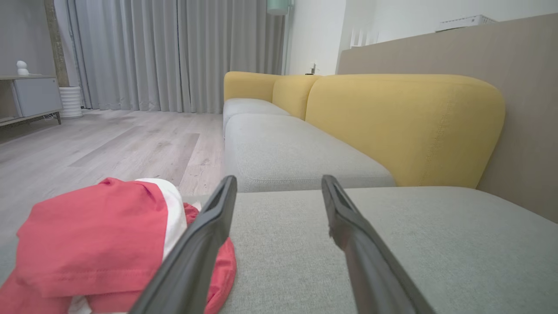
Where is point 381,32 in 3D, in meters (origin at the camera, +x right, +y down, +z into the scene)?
(0.810, -1.075, 1.652)

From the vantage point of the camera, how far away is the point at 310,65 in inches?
91.86

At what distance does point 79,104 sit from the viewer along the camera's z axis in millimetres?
2422

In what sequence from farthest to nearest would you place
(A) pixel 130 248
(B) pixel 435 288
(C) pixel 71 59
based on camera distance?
(C) pixel 71 59 → (B) pixel 435 288 → (A) pixel 130 248

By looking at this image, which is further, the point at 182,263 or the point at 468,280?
the point at 468,280

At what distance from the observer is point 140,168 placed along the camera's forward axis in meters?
1.35

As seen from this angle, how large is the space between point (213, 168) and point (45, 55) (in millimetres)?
2554

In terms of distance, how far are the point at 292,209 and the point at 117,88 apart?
372.1 centimetres

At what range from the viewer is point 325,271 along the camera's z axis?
0.26m

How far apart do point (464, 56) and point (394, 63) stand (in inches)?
15.99

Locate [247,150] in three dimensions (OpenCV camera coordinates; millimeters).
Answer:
(-115, -61, 784)

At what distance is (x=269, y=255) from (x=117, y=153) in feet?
5.75

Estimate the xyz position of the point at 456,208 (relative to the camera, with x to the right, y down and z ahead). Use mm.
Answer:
(389, 90, 455)

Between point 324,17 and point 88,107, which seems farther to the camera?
point 88,107

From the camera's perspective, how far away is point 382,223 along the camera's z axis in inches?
14.46

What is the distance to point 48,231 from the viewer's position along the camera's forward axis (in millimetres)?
191

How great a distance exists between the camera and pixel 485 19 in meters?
0.78

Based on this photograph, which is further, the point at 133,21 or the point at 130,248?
the point at 133,21

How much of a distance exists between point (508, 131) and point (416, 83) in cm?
35.0

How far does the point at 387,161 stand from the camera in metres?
0.82

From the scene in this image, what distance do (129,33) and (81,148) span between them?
2.17 m

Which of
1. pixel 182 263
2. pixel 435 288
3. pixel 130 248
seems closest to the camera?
pixel 182 263

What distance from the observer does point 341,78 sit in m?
1.26
